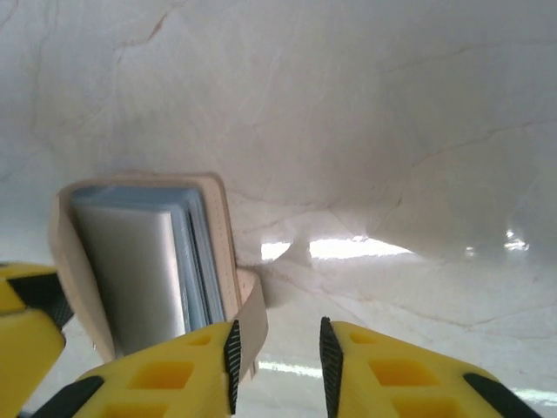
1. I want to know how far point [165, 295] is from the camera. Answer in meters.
0.150
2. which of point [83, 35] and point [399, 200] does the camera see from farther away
point [83, 35]
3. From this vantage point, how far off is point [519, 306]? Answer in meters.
0.108
